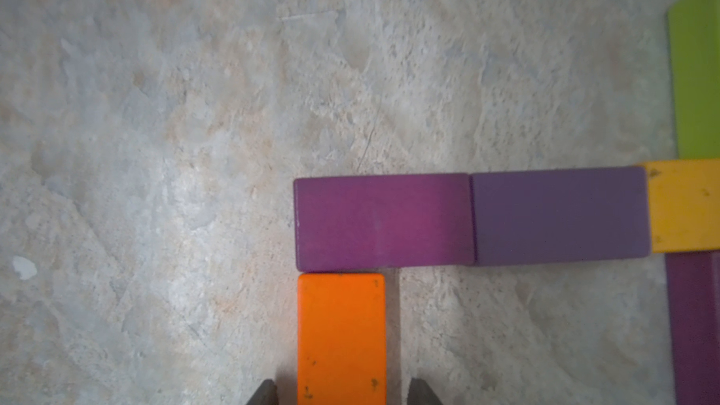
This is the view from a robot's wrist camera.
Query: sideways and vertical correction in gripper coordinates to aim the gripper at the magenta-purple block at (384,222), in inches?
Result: 0.5 in to the right, then 2.0 in up
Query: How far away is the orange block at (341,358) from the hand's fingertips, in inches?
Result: roughly 0.7 in
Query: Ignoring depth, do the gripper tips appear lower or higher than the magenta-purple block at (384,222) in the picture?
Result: lower
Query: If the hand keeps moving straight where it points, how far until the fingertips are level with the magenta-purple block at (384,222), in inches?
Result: roughly 0.9 in
